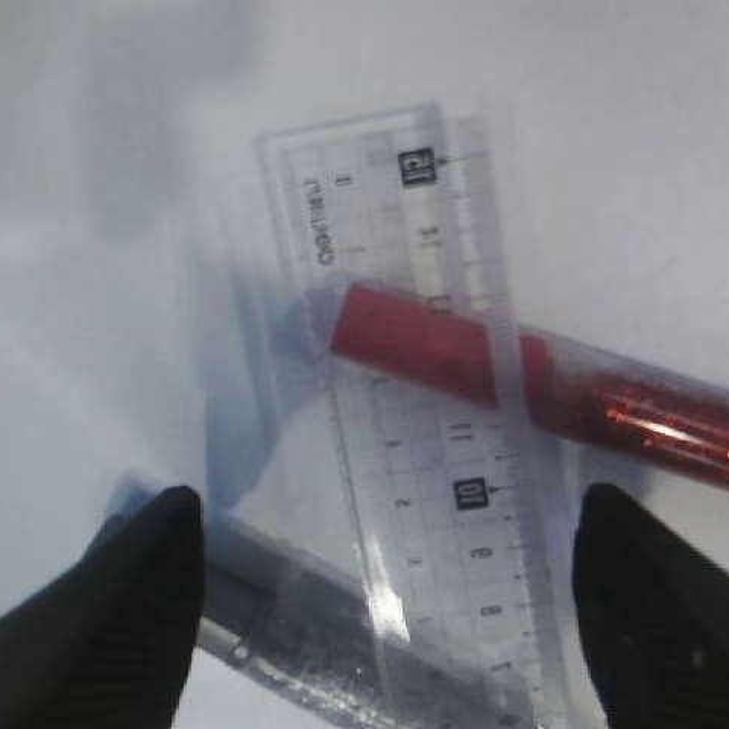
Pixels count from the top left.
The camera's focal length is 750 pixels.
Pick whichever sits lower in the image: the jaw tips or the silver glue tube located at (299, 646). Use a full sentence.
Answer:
In the image, the silver glue tube located at (299, 646) appears lower than the jaw tips.
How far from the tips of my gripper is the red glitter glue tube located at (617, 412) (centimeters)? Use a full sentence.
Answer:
The red glitter glue tube located at (617, 412) sits 4.1 cm from the gripper's fingertips.
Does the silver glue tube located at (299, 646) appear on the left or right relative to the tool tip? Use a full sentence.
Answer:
Horizontally, the silver glue tube located at (299, 646) is offset from the gripper to the left.
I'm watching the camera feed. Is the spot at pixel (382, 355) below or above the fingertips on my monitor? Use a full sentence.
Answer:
The spot at pixel (382, 355) appears above the fingertips in the shot.
